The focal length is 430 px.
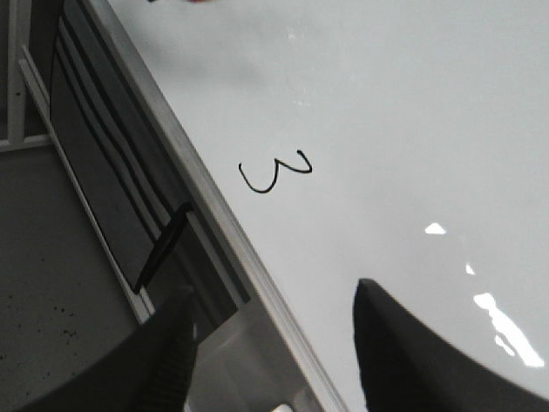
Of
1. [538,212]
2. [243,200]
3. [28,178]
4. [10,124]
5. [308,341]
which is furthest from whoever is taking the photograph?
[28,178]

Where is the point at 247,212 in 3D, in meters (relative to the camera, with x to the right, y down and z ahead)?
(-0.024, 0.006, 0.388)

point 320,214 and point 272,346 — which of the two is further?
point 272,346

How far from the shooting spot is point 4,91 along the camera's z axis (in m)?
1.003

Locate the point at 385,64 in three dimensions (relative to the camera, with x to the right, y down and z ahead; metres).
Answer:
(0.091, -0.116, 0.347)

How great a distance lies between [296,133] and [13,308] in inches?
37.37

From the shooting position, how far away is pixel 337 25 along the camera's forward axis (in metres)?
0.367

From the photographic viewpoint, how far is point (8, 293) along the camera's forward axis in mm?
1028

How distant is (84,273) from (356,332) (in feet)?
3.767

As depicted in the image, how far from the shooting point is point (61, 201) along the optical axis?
47.14 inches

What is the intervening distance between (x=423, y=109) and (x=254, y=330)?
28.5cm

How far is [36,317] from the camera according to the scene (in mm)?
1028

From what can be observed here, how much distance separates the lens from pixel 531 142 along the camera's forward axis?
29.9cm

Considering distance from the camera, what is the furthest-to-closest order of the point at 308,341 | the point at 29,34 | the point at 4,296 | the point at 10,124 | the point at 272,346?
1. the point at 10,124
2. the point at 4,296
3. the point at 29,34
4. the point at 272,346
5. the point at 308,341

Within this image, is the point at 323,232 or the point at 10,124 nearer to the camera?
the point at 323,232

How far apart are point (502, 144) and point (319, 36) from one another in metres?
0.176

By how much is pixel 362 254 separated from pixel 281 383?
20.1 cm

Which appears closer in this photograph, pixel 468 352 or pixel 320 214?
pixel 468 352

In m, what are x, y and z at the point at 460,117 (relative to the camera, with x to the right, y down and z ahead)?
(0.140, -0.067, 0.320)

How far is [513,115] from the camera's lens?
0.304m

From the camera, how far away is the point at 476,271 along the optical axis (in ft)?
1.020

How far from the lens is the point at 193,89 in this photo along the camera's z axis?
1.378 feet

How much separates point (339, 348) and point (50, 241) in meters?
1.012
